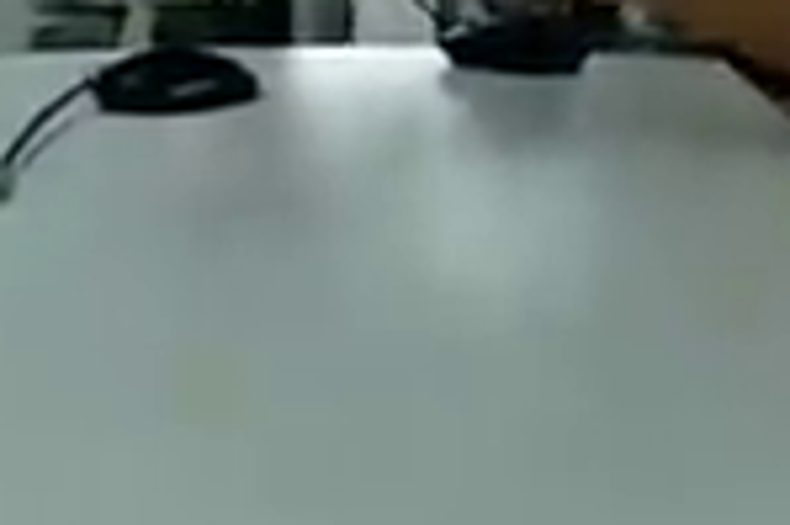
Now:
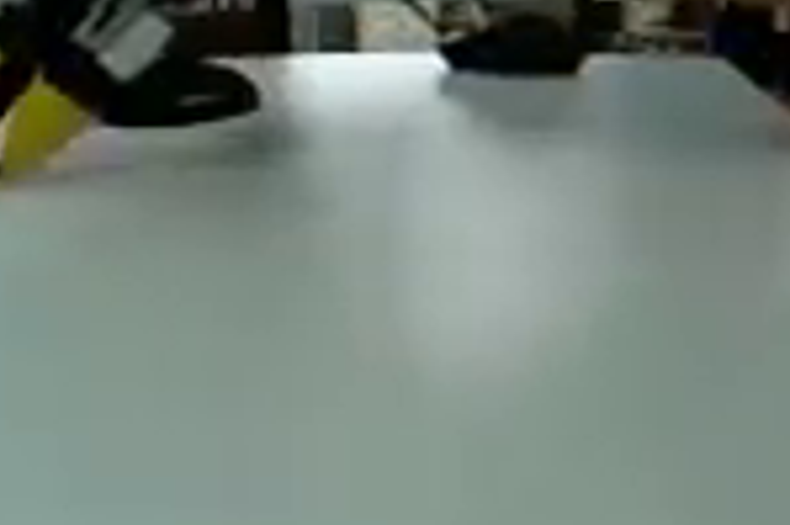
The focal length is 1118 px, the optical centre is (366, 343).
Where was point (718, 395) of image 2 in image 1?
[717, 399]
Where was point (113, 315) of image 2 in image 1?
[116, 305]
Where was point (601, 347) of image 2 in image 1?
[601, 348]
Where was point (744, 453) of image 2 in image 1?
[743, 458]
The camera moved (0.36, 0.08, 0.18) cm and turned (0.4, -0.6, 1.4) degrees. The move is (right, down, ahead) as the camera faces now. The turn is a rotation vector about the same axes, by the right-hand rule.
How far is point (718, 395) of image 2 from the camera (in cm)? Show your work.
In image 1: (717, 399)
Lens distortion: too large to triangulate
Estimated depth ~ 24.9 cm
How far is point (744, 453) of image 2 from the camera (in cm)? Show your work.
In image 1: (743, 458)
Lens distortion: too large to triangulate
Estimated depth ~ 22.3 cm
